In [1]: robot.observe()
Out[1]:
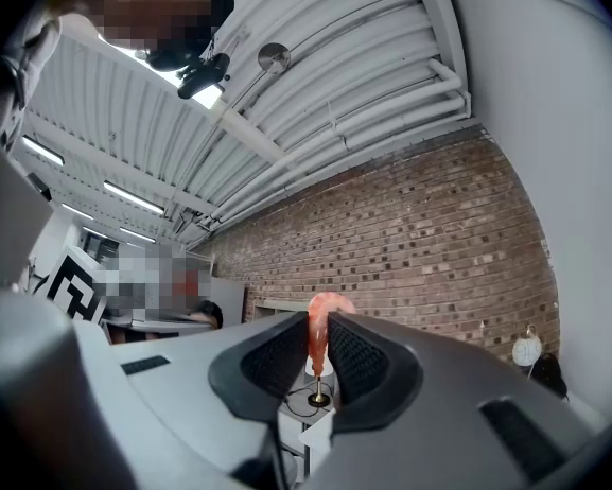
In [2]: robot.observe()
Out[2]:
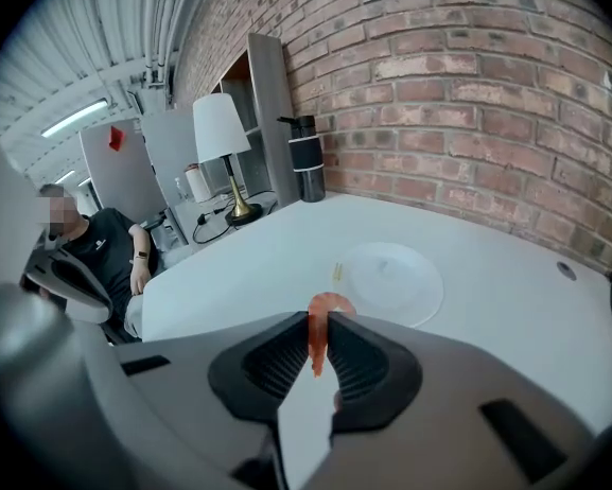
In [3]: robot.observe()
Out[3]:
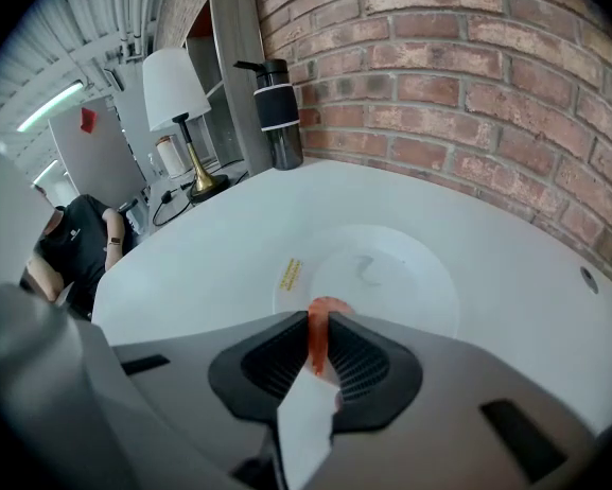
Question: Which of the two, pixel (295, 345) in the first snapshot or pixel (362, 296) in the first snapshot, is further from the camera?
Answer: Pixel (362, 296) in the first snapshot is further.

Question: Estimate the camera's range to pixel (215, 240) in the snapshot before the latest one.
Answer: About 42.7 cm from the camera.

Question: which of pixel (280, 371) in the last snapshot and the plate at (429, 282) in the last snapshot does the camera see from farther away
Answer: I'd go with the plate at (429, 282) in the last snapshot.

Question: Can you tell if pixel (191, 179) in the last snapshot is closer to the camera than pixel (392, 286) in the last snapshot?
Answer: no

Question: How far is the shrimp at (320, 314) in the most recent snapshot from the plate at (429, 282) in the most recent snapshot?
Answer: My estimate is 9.5 cm.

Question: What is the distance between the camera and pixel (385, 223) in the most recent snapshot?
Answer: Around 18.5 cm.

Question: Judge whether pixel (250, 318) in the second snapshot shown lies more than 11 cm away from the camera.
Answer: yes

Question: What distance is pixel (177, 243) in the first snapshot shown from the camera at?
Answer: Estimated at 360.9 cm.

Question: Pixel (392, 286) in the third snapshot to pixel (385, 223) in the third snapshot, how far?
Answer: Approximately 9.1 cm.

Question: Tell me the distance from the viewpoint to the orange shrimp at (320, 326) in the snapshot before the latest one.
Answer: It's about 10.9 cm away.

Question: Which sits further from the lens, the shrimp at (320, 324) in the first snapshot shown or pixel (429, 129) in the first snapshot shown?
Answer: Pixel (429, 129) in the first snapshot shown is more distant.

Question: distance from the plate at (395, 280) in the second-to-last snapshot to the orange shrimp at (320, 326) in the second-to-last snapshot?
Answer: Roughly 14.3 cm in a straight line.

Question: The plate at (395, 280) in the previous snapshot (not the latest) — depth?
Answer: About 19.9 cm from the camera.

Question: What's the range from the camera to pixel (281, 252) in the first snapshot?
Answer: Roughly 164.1 cm from the viewpoint.

